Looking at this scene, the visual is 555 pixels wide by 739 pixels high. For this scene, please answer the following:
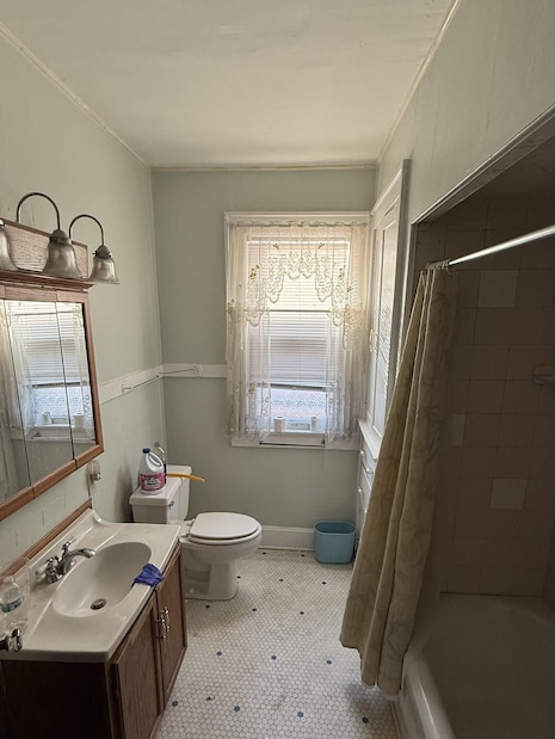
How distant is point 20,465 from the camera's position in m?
1.36

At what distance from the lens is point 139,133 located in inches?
86.3

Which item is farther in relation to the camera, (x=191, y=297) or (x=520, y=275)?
(x=191, y=297)

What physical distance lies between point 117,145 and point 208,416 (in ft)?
5.34

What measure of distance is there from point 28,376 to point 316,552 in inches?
83.1

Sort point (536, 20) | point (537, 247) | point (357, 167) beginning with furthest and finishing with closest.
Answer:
point (357, 167) > point (537, 247) > point (536, 20)

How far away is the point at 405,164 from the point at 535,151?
781 millimetres

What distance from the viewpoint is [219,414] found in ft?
9.32

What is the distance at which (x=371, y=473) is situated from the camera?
2.11 m

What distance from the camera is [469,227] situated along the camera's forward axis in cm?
164

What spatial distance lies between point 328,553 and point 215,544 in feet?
2.97

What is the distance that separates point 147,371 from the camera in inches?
101

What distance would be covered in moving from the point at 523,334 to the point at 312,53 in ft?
4.20

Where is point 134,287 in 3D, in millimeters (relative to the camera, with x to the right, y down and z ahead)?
(-823, -453, 2430)

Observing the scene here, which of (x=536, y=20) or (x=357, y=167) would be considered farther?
(x=357, y=167)

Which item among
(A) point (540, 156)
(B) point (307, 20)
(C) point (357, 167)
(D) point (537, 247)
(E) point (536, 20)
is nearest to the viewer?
(E) point (536, 20)

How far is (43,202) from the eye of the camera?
1614 millimetres

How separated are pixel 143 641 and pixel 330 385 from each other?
1791 mm

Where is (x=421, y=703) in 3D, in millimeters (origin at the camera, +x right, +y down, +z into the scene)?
(470, 1089, 1222)

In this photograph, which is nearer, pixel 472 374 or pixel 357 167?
pixel 472 374

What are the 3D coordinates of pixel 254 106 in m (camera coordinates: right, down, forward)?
(-0.10, -1.12, 1.92)

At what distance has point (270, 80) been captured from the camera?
1.71 meters

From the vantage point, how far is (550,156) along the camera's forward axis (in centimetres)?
112
